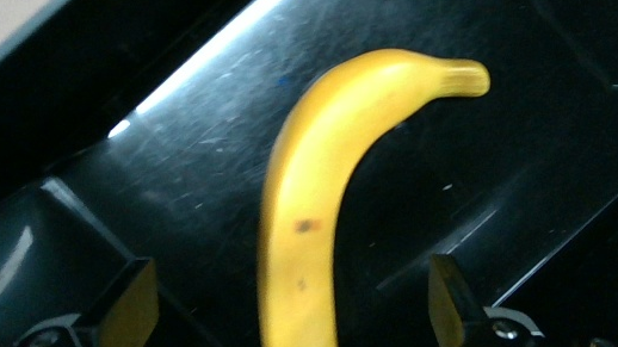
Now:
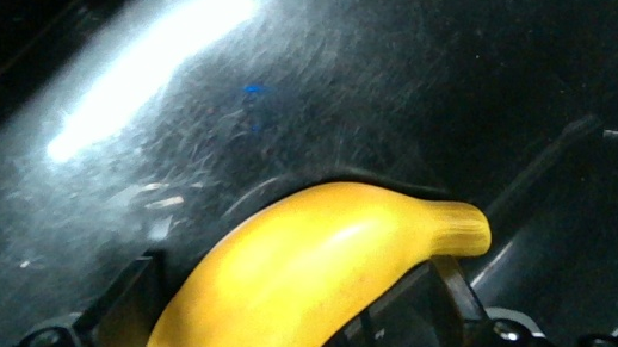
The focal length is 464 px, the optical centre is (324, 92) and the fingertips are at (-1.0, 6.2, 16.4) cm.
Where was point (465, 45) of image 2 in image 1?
out of view
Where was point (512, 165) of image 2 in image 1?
[540, 80]
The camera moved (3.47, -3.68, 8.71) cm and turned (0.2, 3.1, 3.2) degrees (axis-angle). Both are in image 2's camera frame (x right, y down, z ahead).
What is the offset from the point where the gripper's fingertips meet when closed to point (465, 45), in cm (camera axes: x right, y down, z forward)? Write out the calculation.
In image 1: out of view, so can't triangulate
Depth by eye ≈ 16.0 cm
Right of the camera = (x − centre x) × depth / focal length = (465 − 324) × 16.0 / 464 = 4.9 cm
Down from the camera = (y − centre y) × depth / focal length = (45 − 92) × 16.0 / 464 = -1.6 cm
Offset = (right, down, depth) − fingertips = (4.9, -1.6, 16.0) − (-1.0, 6.2, 16.4) = (5.9, -7.8, -0.4) cm
Between the fingers? no
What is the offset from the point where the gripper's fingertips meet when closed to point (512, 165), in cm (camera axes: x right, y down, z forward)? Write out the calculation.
In image 1: (540, 80)
Lens distortion: small
Corrected for the turn = (540, 80) rotated by (-0.2, -3.1, -3.2) degrees = (509, 71)
Parallax in y = 71 − 165 = -94 px
Pixels from centre = 71 − 92 = -21 px
Depth = (focal length × move down − pixels from centre × move ahead) / parallax = (464 × (-3.68) − (-21) × 8.71) / (-94) = (-1707.52 − (-182.91)) / (-94) = -1524.61 / (-94) = 16.2 cm
Right of the camera = (x − centre x) × depth / focal length = (512 − 324) × 16.2 / 464 = 6.6 cm
Down from the camera = (y − centre y) × depth / focal length = (165 − 92) × 16.2 / 464 = 2.5 cm
Offset = (right, down, depth) − fingertips = (6.6, 2.5, 16.2) − (-1.0, 6.2, 16.4) = (7.6, -3.7, -0.2) cm
Between the fingers? no
